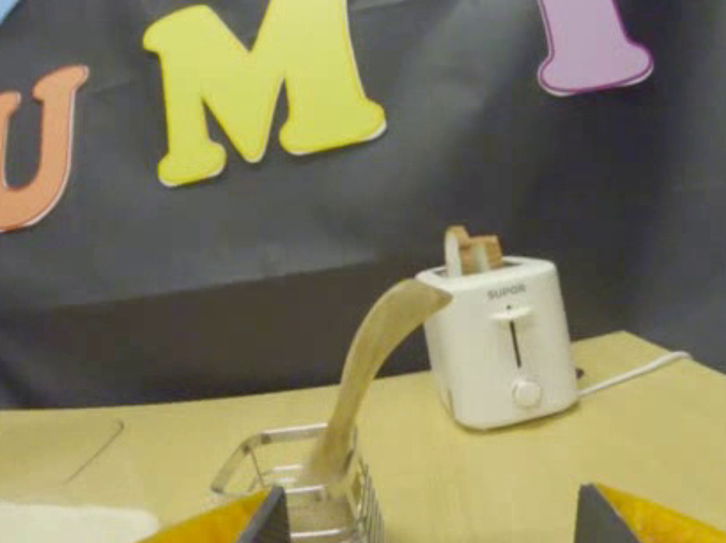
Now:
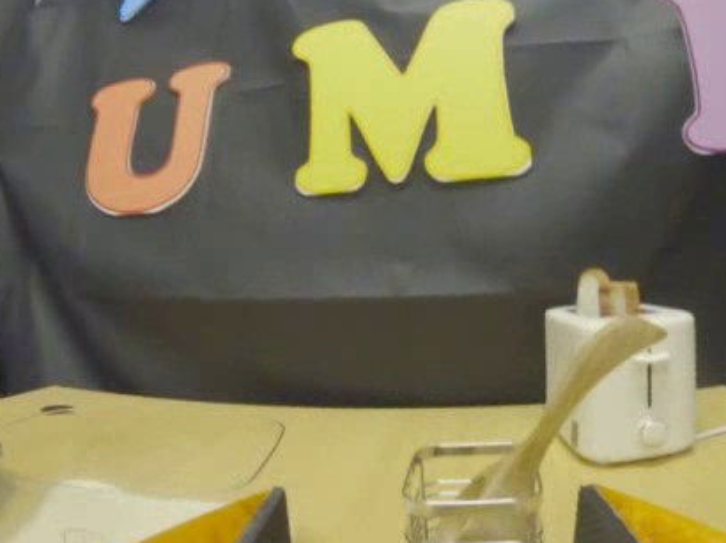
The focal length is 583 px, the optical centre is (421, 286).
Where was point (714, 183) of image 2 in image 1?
[578, 125]
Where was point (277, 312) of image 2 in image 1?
[158, 308]
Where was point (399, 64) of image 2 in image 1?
[246, 43]
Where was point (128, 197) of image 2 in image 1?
[6, 212]
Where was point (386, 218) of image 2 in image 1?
[250, 199]
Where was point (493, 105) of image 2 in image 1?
[341, 71]
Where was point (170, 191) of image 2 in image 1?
[45, 201]
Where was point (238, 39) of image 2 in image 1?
[93, 39]
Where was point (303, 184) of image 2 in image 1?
[166, 176]
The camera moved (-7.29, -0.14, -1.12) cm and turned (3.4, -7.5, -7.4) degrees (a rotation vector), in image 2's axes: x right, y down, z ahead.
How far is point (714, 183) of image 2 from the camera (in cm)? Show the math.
Match in image 1: (578, 125)
Lens distortion: too large to triangulate
Depth ≈ 70.8 cm
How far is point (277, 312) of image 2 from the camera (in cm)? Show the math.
Match in image 1: (158, 308)
Lens distortion: too large to triangulate
Depth ≈ 87.9 cm
